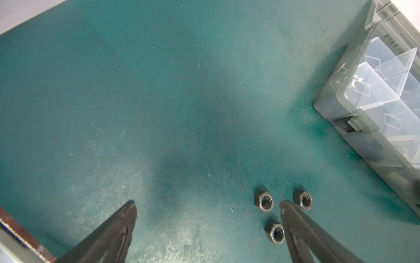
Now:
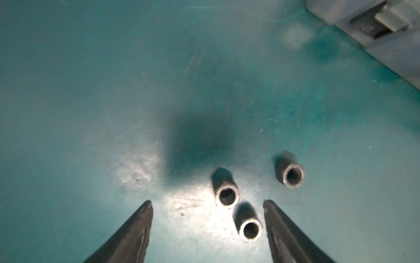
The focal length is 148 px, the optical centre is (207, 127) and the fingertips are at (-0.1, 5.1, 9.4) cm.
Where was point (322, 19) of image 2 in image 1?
[320, 115]
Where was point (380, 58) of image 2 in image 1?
[350, 144]
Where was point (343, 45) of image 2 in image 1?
[330, 131]
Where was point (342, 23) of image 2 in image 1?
[330, 120]
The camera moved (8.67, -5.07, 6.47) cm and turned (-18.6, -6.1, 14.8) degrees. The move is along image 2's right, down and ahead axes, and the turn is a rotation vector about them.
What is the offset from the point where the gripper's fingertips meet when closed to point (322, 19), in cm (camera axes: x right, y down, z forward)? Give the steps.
Same point in image 1: (320, 115)
Lens distortion: small
With the camera's turn undone = (320, 115) rotated by (18.6, 6.1, -14.8) degrees = (349, 21)
Shift in x = 349 − 322 = 27 px
Pixels from centre = 349 − 207 = 142 px
Depth = (focal length × move right − pixels from centre × move ahead) ÷ shift = (148 × 8.67 − 142 × 6.47) ÷ 27 = (1283.16 − 918.74) ÷ 27 = 364.42 ÷ 27 = 13.5 cm
Right of the camera ≈ 10.5 cm
Down from the camera ≈ -9.2 cm
Offset = (right, down, depth) − fingertips = (10.5, -9.2, 13.5) − (-0.1, 5.1, 9.4) = (10.6, -14.3, 4.1) cm
Between the fingers? no
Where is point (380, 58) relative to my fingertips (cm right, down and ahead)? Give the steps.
Same point in image 1: (350, 144)
Lens distortion: small, but non-square pixels can throw off triangulation
Depth ≈ 13.5 cm
Right of the camera ≈ 15.9 cm
Down from the camera ≈ -5.9 cm
Offset = (right, down, depth) − fingertips = (15.9, -5.9, 13.5) − (-0.1, 5.1, 9.4) = (16.0, -11.0, 4.1) cm
Between the fingers? no
